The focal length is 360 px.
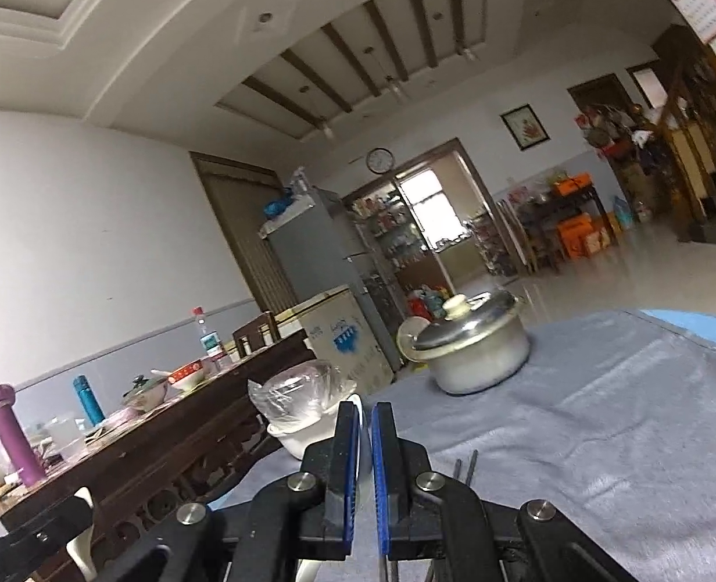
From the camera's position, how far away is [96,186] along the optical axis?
1.689 metres

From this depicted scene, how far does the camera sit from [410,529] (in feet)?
0.211

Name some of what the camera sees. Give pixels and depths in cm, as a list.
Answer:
- dark chopsticks (471,467): 34.6 cm
- grey cloth (616,460): 22.6 cm

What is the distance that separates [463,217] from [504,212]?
0.639 m

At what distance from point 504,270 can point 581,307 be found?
102.40 inches

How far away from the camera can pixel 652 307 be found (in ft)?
5.051

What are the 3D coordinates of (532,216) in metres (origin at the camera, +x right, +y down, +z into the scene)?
(2.041, -0.903, 3.790)

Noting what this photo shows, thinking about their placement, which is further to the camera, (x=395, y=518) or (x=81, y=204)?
(x=81, y=204)

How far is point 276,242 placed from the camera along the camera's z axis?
130.01 inches

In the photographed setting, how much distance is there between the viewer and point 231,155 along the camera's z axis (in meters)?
3.453

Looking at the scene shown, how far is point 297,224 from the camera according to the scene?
3.208 metres

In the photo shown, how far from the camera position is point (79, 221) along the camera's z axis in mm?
1504

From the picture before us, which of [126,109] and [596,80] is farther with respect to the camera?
[596,80]

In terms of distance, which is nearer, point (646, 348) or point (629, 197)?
point (646, 348)

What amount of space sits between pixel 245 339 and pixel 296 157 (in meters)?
3.369

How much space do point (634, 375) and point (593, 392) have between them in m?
0.058

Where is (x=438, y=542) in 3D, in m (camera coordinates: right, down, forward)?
(0.017, 0.054, 0.062)

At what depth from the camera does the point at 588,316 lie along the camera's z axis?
559 millimetres
